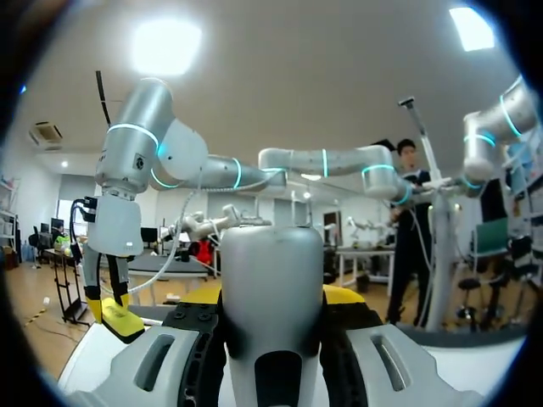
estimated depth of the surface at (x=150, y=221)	371.8cm
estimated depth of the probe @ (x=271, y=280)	6.9cm
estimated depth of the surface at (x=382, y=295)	223.7cm
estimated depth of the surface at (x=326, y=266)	255.9cm
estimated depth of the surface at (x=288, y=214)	545.4cm
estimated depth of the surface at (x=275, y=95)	189.1cm
